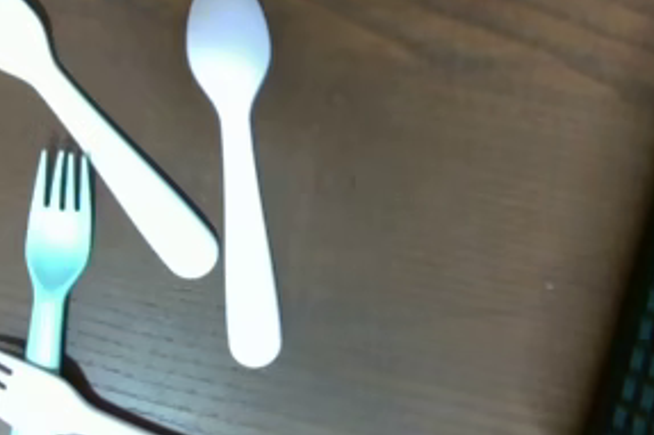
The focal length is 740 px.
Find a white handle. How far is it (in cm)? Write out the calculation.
Pixel: (167, 219)
Opposite edges: (36, 79), (209, 270)
Size in the image = √((209 - 36)² + (270 - 79)²) = 258 px
Physical size ≈ 10.5 cm
Distance = focal length · physical size / size in the image = 740 · 10.5 / 258 = 30.1 cm
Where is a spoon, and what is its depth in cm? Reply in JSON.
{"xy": [229, 42], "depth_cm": 29.8}
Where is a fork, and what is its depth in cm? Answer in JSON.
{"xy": [1, 21], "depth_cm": 29.4}
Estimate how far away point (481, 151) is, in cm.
31.1
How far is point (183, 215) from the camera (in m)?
0.303
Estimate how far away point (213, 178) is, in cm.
30.7
